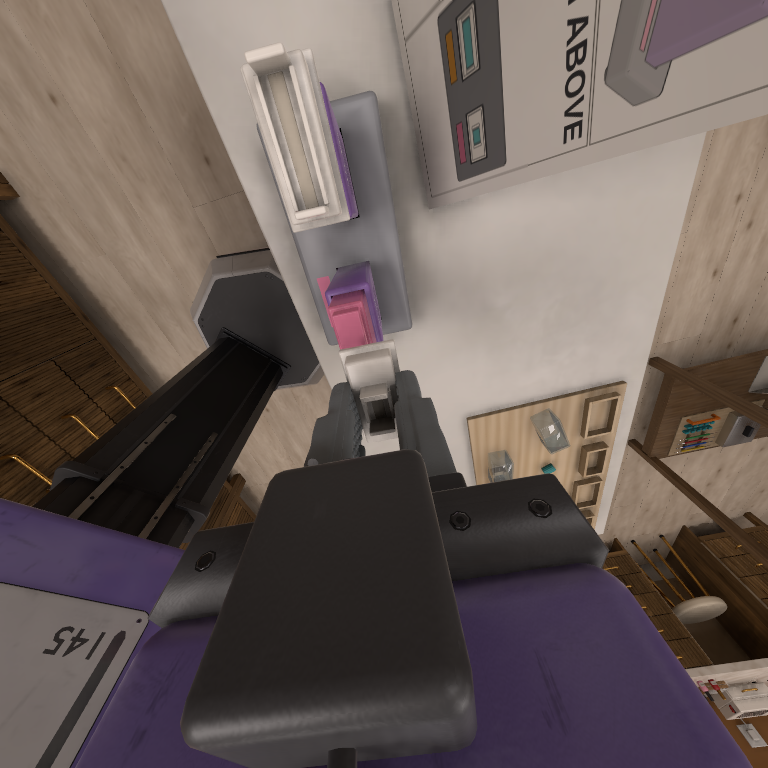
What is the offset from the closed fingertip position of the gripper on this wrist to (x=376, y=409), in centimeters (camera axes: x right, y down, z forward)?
(-0.1, 0.6, -0.6)

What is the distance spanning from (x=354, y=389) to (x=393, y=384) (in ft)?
0.067

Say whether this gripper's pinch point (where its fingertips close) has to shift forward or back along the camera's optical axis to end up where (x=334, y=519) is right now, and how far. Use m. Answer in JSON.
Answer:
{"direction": "back", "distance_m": 0.113}

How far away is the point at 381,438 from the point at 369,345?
0.056 m

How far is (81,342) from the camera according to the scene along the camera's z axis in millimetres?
987

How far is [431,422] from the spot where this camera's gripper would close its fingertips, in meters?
0.054

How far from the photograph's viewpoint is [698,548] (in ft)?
6.707

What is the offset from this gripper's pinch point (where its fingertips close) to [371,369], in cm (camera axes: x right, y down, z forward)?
(-0.3, -1.5, -1.7)

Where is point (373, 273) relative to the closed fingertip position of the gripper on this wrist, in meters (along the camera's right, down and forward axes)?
(-0.007, -0.114, 0.111)

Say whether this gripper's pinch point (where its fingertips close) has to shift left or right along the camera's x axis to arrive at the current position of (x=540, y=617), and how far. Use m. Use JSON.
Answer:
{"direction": "right", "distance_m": 0.029}

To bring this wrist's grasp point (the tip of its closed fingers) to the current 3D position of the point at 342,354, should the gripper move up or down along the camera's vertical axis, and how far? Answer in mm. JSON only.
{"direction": "up", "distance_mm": 23}

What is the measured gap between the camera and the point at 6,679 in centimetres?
18.9

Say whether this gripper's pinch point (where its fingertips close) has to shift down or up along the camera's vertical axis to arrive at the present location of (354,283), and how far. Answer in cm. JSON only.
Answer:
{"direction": "up", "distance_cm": 7.5}

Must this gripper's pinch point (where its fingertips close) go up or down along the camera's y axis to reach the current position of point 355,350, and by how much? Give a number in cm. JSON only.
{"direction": "up", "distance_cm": 2.5}

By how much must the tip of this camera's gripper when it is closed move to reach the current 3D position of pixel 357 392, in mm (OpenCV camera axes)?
(-10, -3, -11)

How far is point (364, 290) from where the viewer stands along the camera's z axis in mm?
200

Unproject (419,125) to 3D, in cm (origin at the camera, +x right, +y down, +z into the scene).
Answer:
(2.9, -21.4, 23.2)

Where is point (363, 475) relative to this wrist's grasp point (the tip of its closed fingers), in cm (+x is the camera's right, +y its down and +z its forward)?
(0.0, 0.9, -10.7)

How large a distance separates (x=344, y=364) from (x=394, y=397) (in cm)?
3.2

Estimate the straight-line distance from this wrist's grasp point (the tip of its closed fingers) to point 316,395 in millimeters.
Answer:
1257
